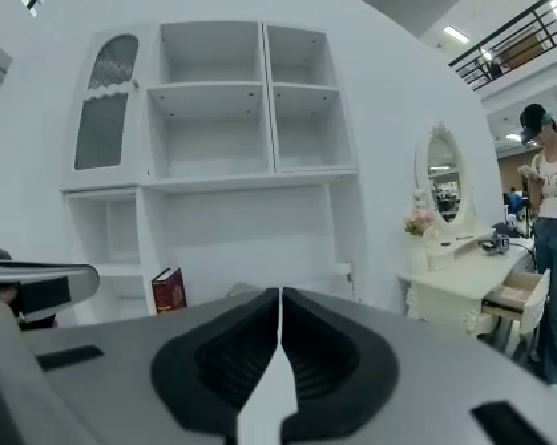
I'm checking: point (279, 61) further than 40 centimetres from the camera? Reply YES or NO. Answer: YES.
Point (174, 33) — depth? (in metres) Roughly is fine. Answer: 0.55 metres.
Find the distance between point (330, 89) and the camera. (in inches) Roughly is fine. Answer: 25 inches.
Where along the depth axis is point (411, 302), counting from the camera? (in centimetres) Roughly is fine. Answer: 96 centimetres.
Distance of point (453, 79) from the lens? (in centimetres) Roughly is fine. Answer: 118 centimetres.
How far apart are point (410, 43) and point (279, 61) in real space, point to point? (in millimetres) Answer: 1282 millimetres.
